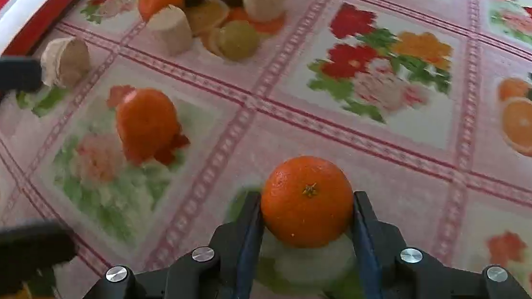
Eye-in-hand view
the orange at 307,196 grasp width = 3 cm
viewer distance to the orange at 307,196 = 10 cm
